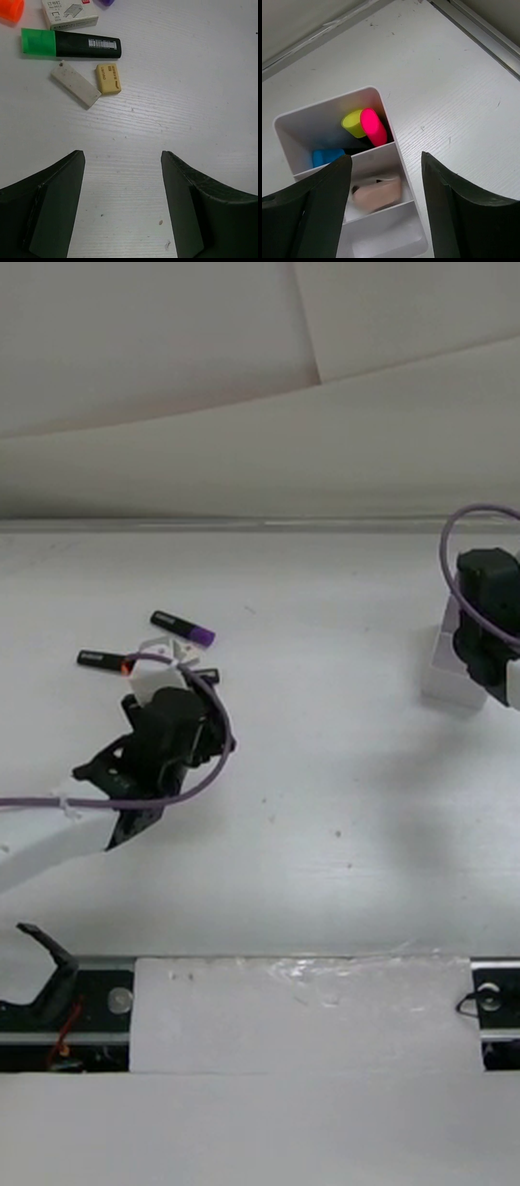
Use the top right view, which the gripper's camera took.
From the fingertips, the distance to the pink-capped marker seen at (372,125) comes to 3.7 centimetres.
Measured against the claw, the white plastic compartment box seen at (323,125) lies left.
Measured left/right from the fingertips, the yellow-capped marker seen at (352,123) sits 3.3 centimetres to the left.
